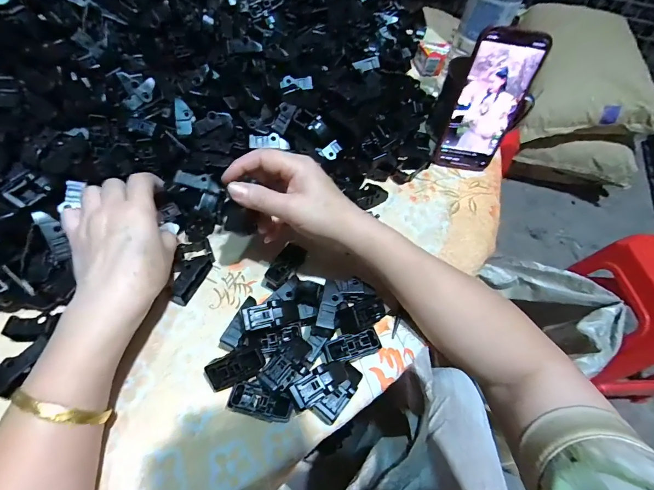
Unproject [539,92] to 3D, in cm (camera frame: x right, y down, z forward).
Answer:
(89.0, -63.6, 143.7)

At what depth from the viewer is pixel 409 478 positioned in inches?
19.03

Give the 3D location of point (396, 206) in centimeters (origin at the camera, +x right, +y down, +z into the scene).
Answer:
(8.5, -4.6, 41.2)

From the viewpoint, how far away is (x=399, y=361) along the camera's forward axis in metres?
0.306

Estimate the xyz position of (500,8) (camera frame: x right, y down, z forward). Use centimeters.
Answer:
(21.3, -29.1, 42.4)

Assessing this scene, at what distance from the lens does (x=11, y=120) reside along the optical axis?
0.301 meters

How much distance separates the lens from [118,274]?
0.779ft

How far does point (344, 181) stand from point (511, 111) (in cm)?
21.9

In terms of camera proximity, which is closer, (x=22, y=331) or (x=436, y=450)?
(x=22, y=331)

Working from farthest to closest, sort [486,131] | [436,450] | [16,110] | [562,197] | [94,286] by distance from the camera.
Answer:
[562,197]
[436,450]
[486,131]
[16,110]
[94,286]

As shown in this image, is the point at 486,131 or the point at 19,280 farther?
the point at 486,131

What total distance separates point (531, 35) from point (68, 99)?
1.596ft

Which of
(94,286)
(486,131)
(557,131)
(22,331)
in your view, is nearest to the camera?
(94,286)

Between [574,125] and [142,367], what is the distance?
1.657m

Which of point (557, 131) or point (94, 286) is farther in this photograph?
point (557, 131)

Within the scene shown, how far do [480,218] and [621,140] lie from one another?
4.816 feet

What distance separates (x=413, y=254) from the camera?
29.1 cm

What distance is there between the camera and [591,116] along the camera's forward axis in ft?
4.377

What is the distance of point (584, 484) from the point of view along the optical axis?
214 millimetres

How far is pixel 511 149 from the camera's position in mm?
1140

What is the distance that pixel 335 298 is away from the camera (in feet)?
0.941

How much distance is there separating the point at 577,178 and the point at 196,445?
78.26 inches

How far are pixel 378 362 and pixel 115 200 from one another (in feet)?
0.864
